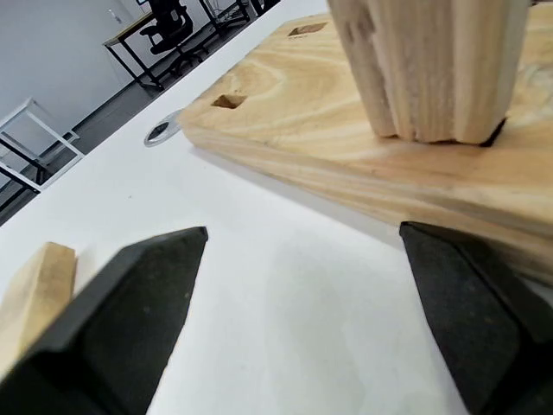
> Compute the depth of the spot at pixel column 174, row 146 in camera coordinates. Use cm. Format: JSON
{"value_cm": 26.0}
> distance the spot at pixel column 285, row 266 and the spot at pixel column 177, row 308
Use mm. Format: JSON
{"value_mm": 56}
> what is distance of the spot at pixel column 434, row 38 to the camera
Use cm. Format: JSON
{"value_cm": 6.5}
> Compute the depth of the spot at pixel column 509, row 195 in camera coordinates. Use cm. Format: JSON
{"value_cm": 7.0}
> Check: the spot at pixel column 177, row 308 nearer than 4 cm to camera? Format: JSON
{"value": false}
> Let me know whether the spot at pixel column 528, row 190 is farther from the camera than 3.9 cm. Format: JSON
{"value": true}
